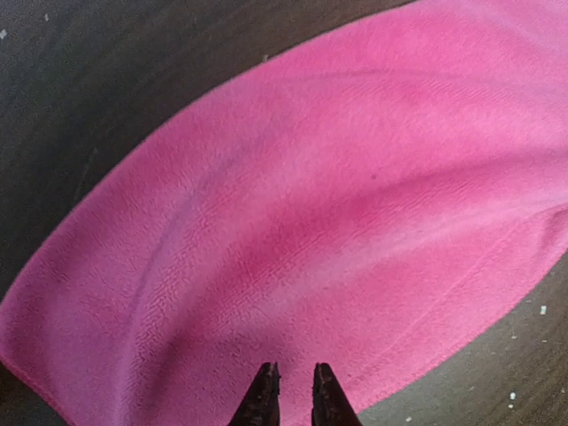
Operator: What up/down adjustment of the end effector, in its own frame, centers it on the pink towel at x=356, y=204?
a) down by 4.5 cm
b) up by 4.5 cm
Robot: b
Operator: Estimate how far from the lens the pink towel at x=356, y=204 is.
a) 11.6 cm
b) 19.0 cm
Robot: a
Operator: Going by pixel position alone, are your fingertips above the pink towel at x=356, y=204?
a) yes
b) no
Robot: b
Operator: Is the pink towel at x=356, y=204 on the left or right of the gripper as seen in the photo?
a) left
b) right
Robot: b
